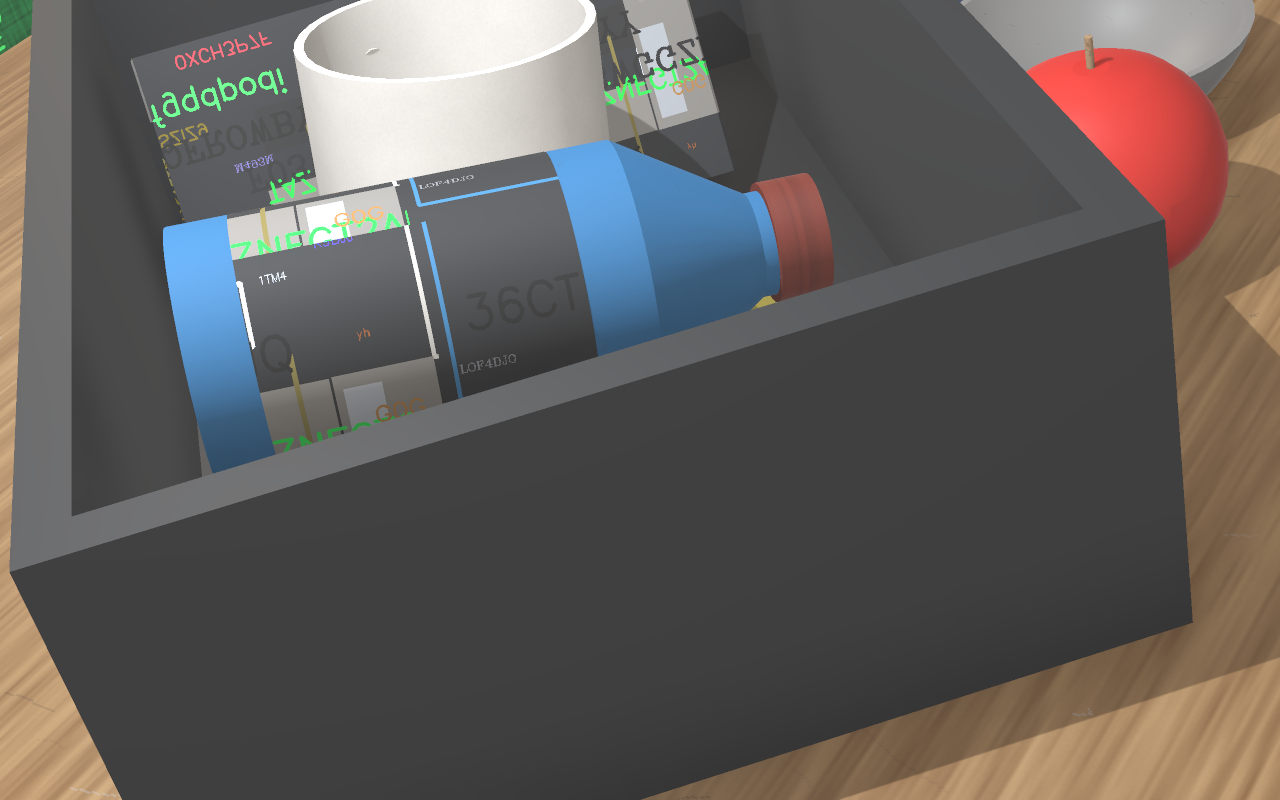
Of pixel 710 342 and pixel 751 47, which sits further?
pixel 751 47

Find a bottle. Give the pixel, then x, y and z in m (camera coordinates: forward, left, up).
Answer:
(465, 285), at (0.473, 0.040, 0.026)

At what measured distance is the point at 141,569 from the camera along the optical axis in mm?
446

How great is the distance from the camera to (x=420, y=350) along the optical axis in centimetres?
47.3

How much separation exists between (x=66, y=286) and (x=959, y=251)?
0.230 meters

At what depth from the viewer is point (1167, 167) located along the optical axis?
60.6 centimetres

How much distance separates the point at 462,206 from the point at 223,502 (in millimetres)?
90

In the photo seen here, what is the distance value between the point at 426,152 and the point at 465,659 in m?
0.173

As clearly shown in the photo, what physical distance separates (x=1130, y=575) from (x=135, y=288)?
0.316 meters

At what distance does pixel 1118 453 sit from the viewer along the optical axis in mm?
491

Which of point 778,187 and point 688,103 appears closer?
point 778,187

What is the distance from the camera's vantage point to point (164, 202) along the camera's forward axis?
784mm

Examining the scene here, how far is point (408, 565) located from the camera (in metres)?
0.461

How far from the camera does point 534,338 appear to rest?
477mm

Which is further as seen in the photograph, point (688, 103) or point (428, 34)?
point (688, 103)

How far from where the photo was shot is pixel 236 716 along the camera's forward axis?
18.62 inches

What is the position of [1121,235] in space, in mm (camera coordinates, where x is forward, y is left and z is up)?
(457, -106, 36)

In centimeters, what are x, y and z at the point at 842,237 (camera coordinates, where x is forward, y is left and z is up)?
(70.2, -6.8, 5.5)
